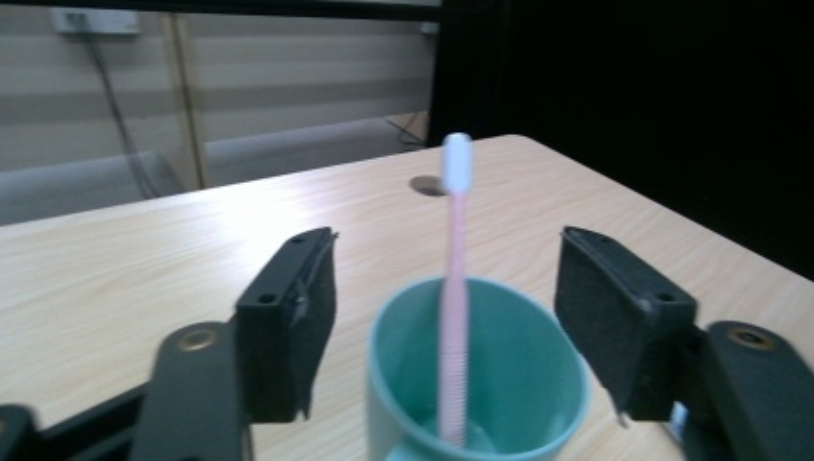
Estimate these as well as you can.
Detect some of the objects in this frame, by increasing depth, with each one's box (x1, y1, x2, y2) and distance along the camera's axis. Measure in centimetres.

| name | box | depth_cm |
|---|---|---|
| teal cup | [367, 279, 589, 461] | 19.5 |
| white power outlet | [50, 8, 140, 35] | 101.4 |

